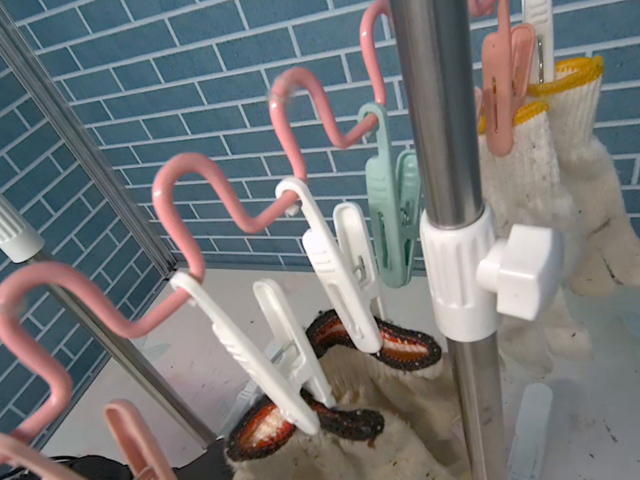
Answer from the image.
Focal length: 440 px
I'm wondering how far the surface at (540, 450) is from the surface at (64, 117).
The actual distance between the surface at (64, 117) and the surface at (540, 450) is close to 90.3 cm.
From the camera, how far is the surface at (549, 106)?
The surface at (549, 106) sits 23.6 cm from the camera.
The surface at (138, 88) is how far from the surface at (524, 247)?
As the crow flies, the surface at (524, 247) to the surface at (138, 88) is 75.9 cm.
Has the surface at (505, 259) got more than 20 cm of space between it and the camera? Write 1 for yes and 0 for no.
0
